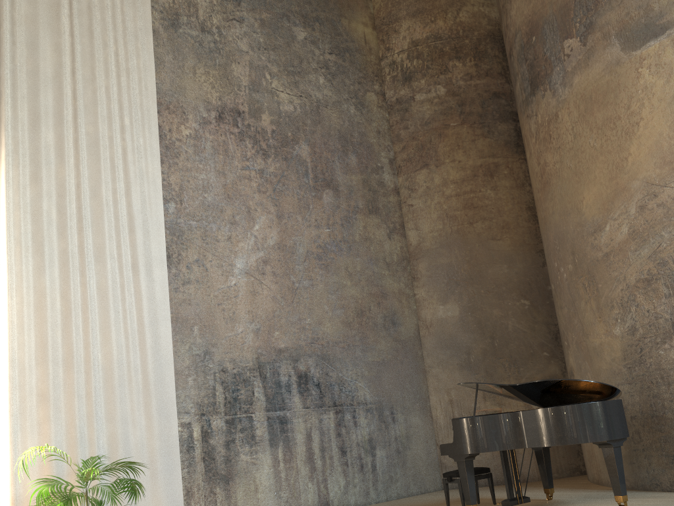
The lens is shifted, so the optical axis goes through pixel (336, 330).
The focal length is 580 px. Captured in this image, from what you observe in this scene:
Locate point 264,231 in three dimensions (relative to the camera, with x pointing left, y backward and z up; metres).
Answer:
(0.96, -7.61, 1.31)

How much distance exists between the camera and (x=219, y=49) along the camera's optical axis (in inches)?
309

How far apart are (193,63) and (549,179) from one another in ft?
15.8

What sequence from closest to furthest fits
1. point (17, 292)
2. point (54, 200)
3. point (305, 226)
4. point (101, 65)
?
point (17, 292) < point (54, 200) < point (101, 65) < point (305, 226)

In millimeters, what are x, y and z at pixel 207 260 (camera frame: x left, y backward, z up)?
(1582, -7039, 860)

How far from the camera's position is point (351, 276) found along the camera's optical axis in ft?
27.3

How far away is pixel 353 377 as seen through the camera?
7.93 metres

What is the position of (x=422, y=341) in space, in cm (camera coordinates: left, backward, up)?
(-131, -882, -16)

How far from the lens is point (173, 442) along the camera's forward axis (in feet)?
20.3

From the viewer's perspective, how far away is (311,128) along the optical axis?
27.9 feet

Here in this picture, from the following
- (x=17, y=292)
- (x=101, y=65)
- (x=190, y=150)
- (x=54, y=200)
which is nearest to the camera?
(x=17, y=292)

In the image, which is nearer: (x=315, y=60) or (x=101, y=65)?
(x=101, y=65)

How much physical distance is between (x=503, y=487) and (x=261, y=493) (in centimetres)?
335

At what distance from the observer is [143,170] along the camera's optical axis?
21.9 ft

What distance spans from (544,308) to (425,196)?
8.22 feet

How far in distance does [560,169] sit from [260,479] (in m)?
5.16

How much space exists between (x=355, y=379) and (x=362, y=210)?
8.54 feet

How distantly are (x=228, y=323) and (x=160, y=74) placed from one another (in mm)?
3239

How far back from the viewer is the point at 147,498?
590 centimetres

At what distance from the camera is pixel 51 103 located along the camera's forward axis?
6.21 meters

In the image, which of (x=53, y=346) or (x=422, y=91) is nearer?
(x=53, y=346)

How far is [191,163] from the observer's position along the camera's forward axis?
7212 mm

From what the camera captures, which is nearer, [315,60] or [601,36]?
[601,36]
